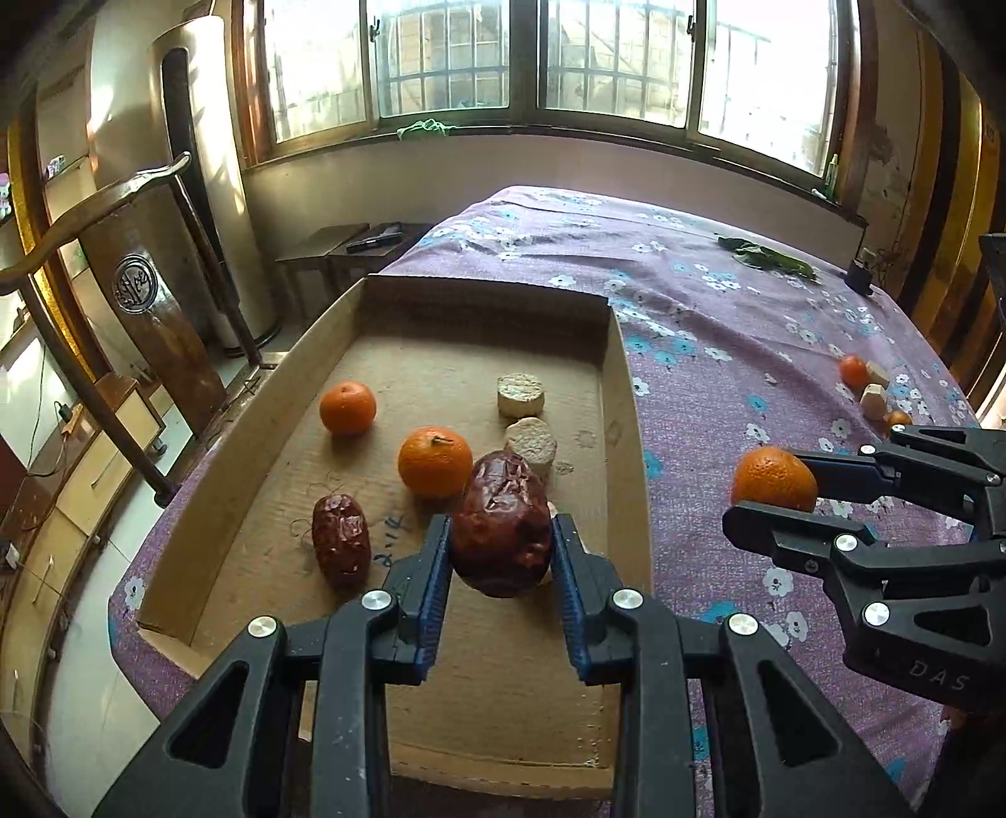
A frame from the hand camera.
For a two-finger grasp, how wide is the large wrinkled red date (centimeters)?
about 3 cm
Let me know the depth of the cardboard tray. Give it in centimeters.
about 22 cm
